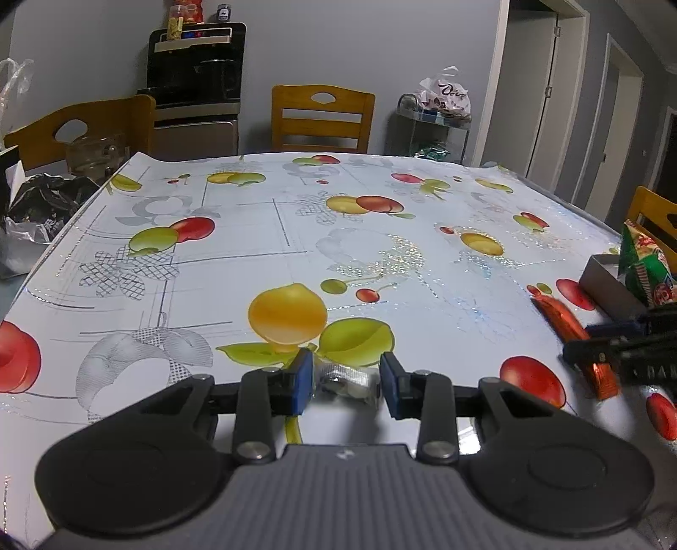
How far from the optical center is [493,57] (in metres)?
1.301

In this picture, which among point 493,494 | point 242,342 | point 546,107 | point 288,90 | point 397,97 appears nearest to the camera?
point 493,494

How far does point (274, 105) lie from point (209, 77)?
29.4 centimetres

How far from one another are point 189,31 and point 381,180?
3.673ft

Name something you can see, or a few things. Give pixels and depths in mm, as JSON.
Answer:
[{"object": "cabinet", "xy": [195, 85], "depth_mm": 932}, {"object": "small silver-wrapped candy", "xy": [347, 381], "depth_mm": 155}, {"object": "fruit-print tablecloth", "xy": [296, 237], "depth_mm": 301}]

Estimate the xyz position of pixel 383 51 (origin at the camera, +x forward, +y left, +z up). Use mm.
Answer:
(1175, -185, 1072)

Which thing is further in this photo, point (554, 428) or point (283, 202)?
point (283, 202)

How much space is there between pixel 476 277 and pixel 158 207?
0.366m

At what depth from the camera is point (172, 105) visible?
0.876m

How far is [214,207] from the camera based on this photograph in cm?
34.0

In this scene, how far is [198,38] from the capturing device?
84.0cm

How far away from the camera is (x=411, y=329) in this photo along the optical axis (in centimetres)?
21.2

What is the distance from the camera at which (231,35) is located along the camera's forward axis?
902mm

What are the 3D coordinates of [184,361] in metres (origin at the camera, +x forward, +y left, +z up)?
(0.164, 0.094, -0.047)

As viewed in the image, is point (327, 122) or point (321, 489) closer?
point (321, 489)

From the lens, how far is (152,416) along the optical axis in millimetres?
62

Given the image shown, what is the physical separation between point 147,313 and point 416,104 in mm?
1385

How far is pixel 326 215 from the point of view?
35.1cm
